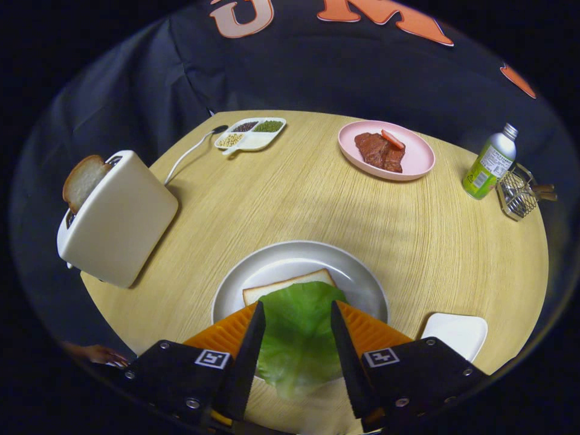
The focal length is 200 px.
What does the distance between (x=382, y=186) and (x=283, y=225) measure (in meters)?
0.178

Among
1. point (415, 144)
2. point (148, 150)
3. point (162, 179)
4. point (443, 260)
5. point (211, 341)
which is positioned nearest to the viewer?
point (211, 341)

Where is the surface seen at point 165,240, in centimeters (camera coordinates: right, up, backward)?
(-21.8, -4.4, -29.7)

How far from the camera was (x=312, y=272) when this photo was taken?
0.220 m

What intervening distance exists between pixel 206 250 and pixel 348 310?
0.747 ft

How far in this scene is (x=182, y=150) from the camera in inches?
19.00

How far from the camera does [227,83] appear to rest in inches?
26.41

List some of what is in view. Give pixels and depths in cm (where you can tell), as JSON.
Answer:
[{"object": "desk", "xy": [293, 205], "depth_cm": 30.1}, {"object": "wire basket", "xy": [516, 193]}]

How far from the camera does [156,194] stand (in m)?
0.265

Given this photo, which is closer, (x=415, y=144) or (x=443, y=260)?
(x=443, y=260)

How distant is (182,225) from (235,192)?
116mm

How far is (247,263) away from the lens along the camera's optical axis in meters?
0.229

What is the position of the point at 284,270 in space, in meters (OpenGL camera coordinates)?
(-0.007, -0.074, -0.231)

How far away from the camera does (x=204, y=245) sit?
0.281m

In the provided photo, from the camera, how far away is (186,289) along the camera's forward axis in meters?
0.240

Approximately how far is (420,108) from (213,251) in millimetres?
619

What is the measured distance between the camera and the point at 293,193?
1.035 feet

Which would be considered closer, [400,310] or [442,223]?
[400,310]
